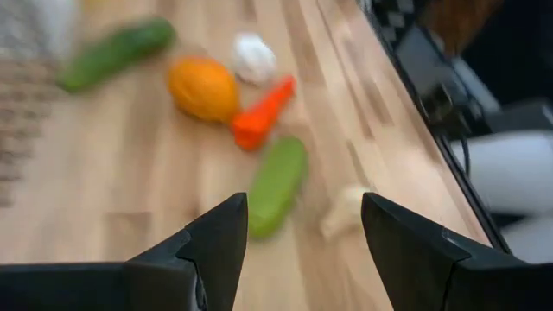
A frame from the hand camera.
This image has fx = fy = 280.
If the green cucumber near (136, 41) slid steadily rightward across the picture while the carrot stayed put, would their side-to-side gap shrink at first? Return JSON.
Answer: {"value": "yes"}
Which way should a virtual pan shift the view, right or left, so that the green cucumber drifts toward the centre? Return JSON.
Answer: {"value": "left"}
